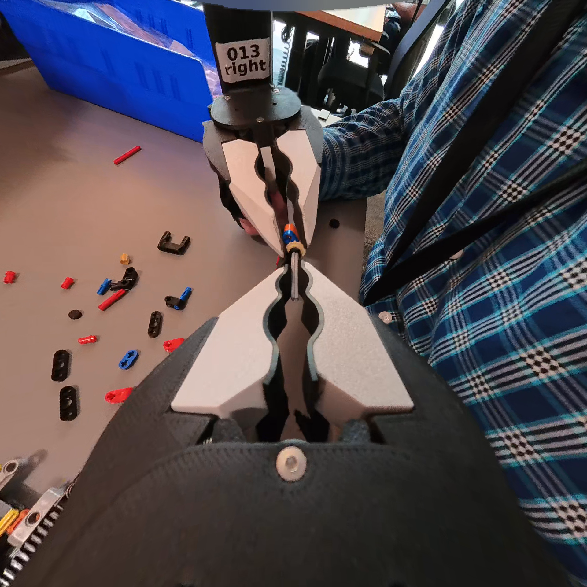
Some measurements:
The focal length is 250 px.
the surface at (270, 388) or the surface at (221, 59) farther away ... The surface at (221, 59).
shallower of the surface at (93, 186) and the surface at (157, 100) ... The surface at (93, 186).
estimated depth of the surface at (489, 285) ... 133 millimeters.
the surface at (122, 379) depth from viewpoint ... 184 millimeters.
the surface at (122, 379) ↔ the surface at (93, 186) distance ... 237 millimeters.
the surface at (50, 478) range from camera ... 148 millimeters.
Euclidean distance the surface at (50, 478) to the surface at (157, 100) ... 424 millimeters.
